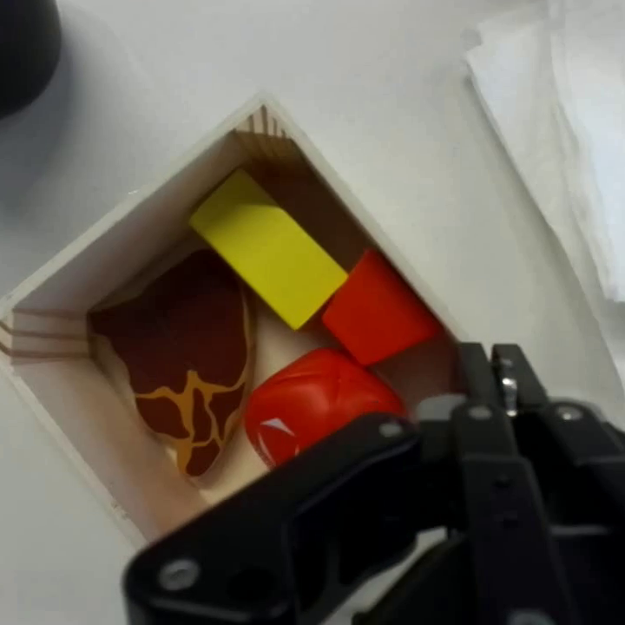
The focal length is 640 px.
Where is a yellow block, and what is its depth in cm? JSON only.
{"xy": [278, 259], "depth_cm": 24.0}
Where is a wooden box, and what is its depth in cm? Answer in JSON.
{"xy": [30, 332], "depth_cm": 22.7}
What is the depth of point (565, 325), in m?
0.27
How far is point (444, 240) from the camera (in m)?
0.27
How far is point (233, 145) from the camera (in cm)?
22.4
